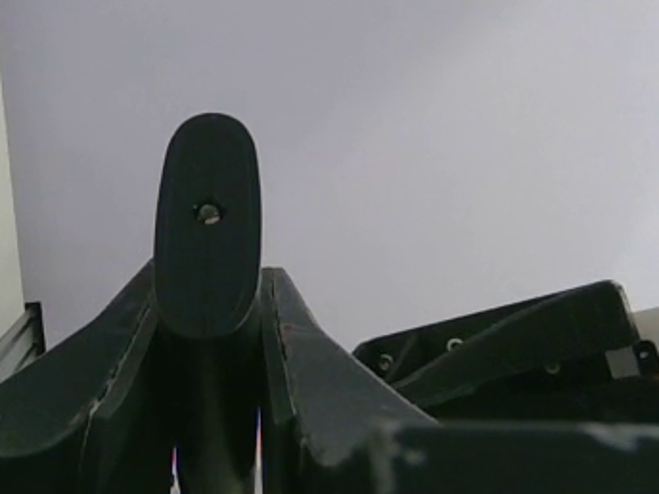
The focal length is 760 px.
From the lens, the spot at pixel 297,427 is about 7.3 cm away.
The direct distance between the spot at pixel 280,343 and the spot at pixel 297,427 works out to 2.8 cm.
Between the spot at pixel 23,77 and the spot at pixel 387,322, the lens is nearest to the spot at pixel 23,77.
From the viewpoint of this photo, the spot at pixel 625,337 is 26.4 cm away.
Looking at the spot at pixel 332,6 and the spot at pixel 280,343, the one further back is the spot at pixel 332,6.
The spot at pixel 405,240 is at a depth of 88.5 cm.
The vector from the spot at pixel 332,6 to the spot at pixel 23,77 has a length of 34.4 cm.
